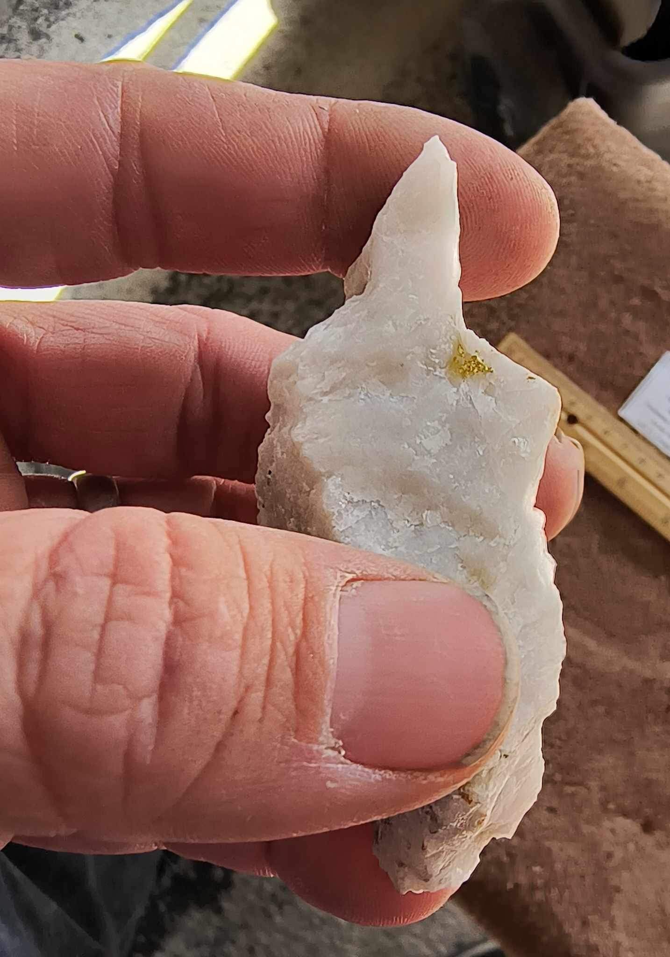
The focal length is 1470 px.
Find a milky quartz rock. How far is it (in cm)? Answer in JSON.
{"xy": [429, 487], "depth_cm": 13.0}
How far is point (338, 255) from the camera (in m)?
0.160
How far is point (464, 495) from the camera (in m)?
0.130
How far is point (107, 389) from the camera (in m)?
0.167
